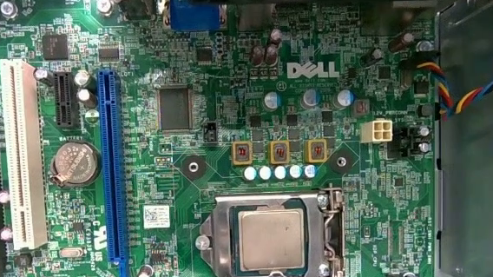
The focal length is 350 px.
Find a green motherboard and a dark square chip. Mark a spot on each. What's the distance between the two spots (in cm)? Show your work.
Green motherboard: pixel (216, 112), depth ≈ 17.2 cm
Dark square chip: pixel (54, 44), depth ≈ 16.6 cm
Offset in the image plane ≈ 8.5 cm
Depth offset = 17.2 - 16.6 = 0.6 cm
Straight-line distance = √(offset in the image plane² + depth offset²) = √(8.5² + 0.6²) = 8.5 cm
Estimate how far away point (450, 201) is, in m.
0.181
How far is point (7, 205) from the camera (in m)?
0.164
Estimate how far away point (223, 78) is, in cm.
17.1
